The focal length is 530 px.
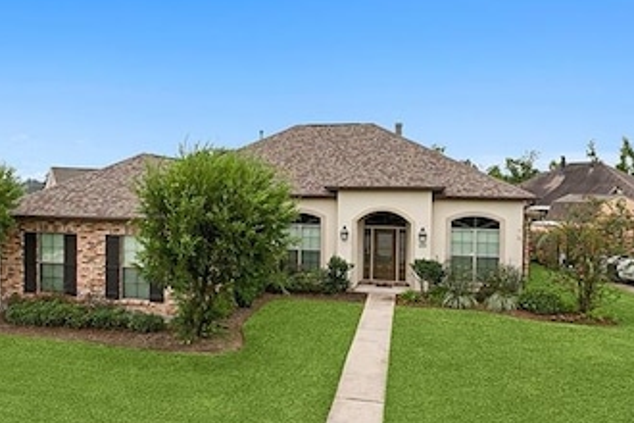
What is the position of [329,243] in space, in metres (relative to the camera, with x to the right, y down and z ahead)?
(0.29, 1.09, 18.90)

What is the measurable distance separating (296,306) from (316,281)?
2083 mm

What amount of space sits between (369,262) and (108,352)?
10906 millimetres

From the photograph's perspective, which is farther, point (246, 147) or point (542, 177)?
point (542, 177)

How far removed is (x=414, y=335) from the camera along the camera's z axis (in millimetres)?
12823

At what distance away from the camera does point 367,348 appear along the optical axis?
11.7 m

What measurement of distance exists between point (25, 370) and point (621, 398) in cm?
1018

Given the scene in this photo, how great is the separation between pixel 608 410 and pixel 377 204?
1021 cm

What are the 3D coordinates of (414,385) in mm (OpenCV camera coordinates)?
(1582, 2989, 9637)

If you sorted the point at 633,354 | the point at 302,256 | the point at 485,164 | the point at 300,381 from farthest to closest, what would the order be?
the point at 485,164 → the point at 302,256 → the point at 633,354 → the point at 300,381

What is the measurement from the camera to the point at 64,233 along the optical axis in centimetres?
1338

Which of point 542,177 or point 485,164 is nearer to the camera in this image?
point 542,177

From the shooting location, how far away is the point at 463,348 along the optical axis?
39.0ft

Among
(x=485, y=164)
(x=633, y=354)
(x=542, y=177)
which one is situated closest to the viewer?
(x=633, y=354)

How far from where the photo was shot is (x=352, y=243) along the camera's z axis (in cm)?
1853

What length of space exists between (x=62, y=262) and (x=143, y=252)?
4.00 m

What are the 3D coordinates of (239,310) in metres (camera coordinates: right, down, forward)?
(-2.26, 2.76, 14.79)

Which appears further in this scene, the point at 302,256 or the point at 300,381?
the point at 302,256

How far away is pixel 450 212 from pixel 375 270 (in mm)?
3230

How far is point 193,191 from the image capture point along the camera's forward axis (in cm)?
1049

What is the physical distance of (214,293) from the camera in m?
11.3

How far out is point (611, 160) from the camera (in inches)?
2442

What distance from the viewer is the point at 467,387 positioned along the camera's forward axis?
963 cm
